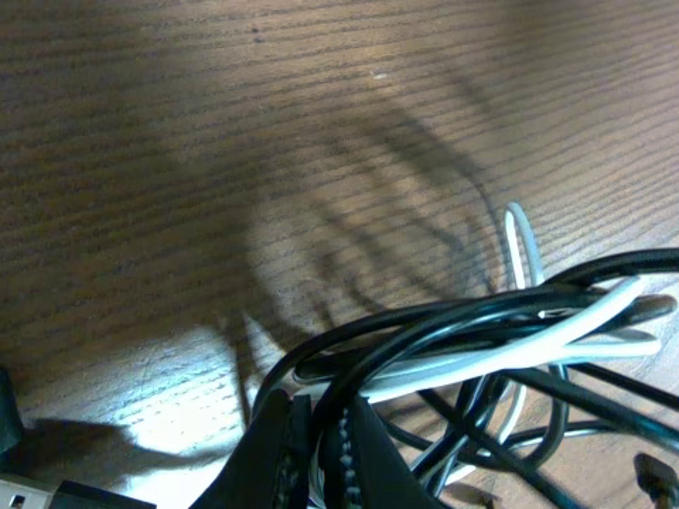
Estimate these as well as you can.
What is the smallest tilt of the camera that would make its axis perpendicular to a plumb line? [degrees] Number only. 59
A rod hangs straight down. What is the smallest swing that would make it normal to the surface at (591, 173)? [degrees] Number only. 0
